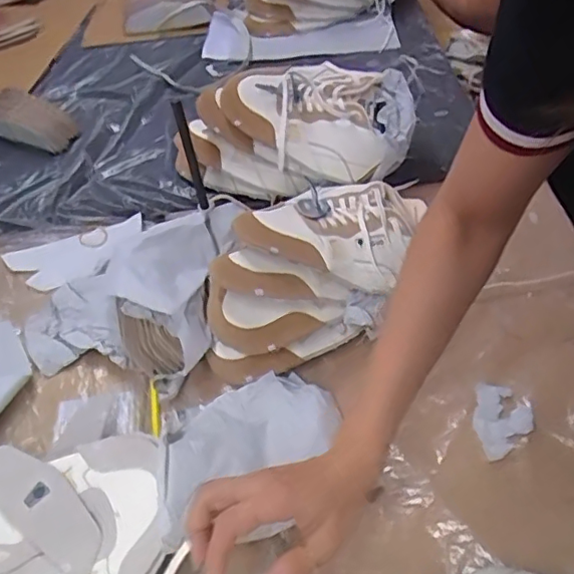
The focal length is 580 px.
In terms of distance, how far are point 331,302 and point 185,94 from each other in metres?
0.533

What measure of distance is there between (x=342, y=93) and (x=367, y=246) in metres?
0.214

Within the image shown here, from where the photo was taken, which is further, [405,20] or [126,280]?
[405,20]

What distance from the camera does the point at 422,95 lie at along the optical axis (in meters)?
0.885

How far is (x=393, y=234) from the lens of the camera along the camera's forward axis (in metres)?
0.611

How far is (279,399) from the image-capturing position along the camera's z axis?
22.49 inches

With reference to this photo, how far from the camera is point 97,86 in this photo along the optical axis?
0.985 m

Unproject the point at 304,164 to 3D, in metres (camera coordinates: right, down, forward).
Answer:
(0.021, -0.147, 0.692)

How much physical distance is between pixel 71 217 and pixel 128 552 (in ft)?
1.537

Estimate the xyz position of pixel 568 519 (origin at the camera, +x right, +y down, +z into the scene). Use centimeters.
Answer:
(24.3, 20.0, 49.9)

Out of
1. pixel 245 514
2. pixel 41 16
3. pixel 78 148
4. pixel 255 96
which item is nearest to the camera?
pixel 245 514

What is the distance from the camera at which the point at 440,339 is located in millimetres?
449

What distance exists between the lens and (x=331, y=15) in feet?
3.392

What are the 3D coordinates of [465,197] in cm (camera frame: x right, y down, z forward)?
(13.1, -6.6, 42.6)

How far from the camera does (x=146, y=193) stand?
785mm

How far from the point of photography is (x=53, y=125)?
895mm

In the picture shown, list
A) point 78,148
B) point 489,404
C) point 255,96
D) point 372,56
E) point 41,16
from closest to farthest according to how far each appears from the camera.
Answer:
point 489,404, point 255,96, point 78,148, point 372,56, point 41,16

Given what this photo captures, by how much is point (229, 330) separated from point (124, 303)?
11.0 centimetres

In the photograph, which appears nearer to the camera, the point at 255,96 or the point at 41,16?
the point at 255,96

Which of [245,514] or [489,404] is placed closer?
[245,514]

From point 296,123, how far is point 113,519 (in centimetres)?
46.9

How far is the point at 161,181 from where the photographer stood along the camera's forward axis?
0.805m

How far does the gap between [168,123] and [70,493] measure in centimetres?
57.2
